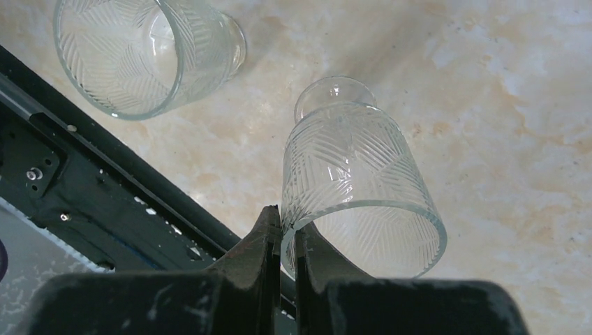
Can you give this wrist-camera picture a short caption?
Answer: A black gripper reaches the rim of a patterned glass on a marbled surface.
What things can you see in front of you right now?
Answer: I can see two clear patterned glasses, a marbled beige surface, a black metal rail and my dark gripper fingers.
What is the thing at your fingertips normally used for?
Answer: It is normally used for holding drinks.
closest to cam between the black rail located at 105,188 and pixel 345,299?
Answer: Pixel 345,299 is closest.
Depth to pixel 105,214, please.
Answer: Roughly 32.3 cm from the viewpoint.
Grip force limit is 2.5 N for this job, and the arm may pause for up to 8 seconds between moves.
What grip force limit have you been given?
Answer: 2.5 N
